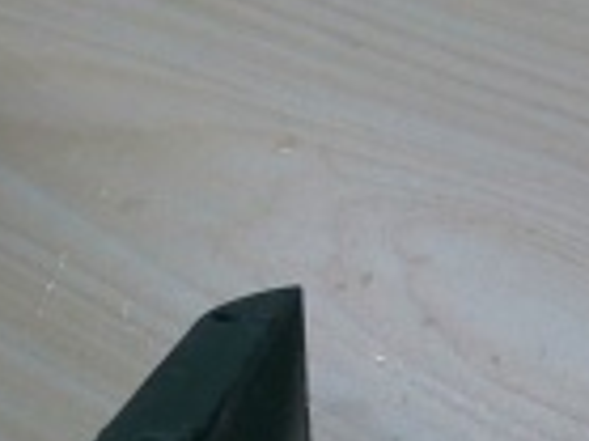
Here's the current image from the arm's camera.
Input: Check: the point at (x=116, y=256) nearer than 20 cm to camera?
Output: yes
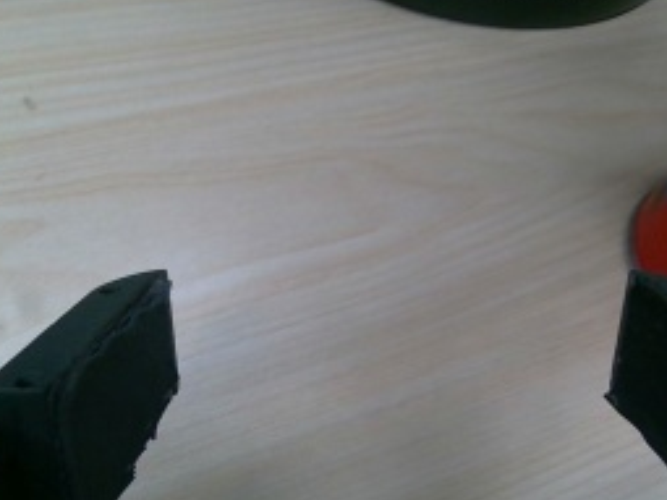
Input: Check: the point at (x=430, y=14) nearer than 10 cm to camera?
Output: no
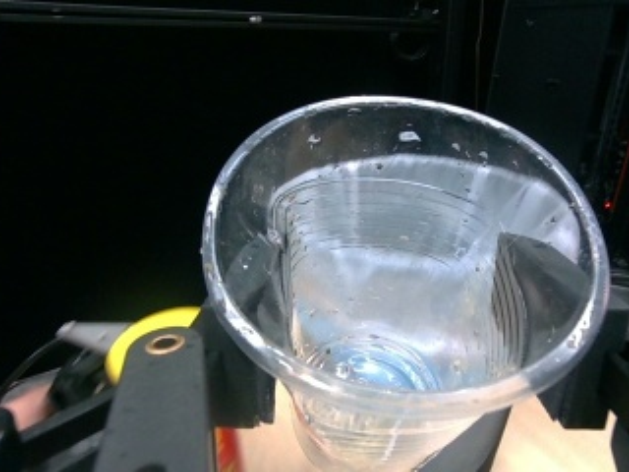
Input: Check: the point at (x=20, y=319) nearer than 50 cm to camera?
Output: no
